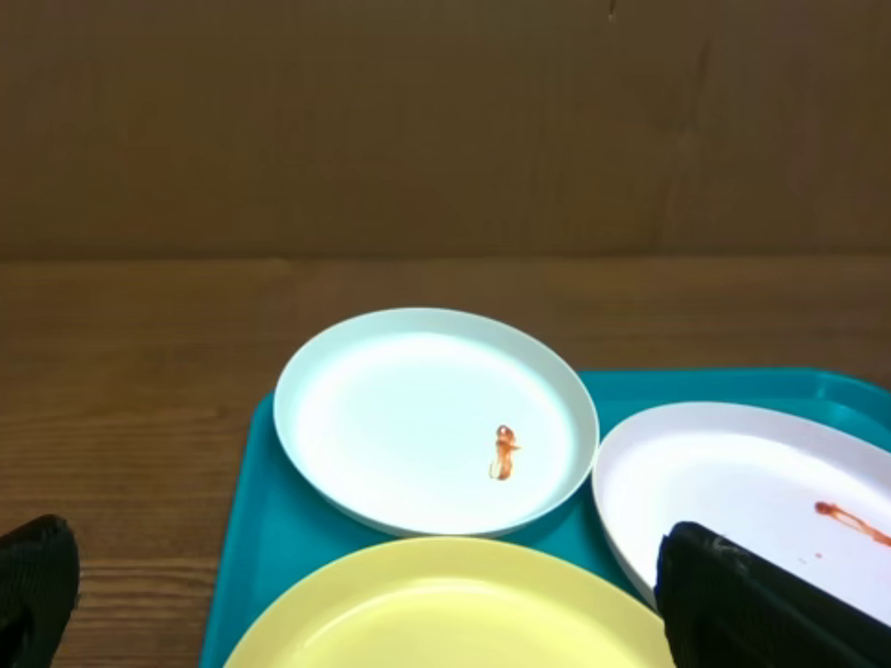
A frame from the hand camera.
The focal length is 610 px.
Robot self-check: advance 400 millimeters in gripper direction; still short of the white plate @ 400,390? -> No
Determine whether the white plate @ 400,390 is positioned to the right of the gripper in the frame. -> Yes
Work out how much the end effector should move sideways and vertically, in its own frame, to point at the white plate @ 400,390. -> Right: 20 millimeters, then down: 131 millimeters
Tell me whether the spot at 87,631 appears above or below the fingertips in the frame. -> Below
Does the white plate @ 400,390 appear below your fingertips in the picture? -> No
